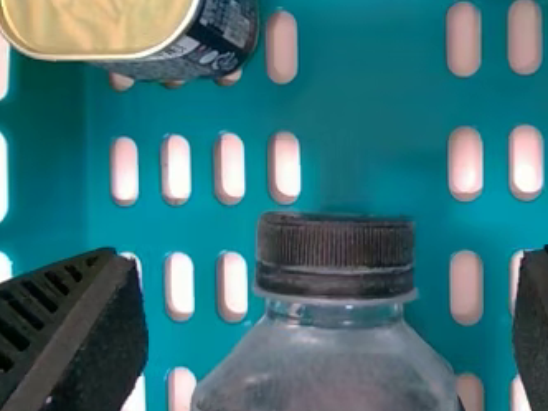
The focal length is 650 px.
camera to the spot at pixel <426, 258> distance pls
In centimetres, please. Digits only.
19.4
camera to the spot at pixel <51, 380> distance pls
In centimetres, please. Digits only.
8.9
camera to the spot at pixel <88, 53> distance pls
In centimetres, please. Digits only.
16.5
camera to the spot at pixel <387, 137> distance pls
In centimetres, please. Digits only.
19.6
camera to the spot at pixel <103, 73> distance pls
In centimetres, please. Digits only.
21.8
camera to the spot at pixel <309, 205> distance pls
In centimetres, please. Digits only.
20.3
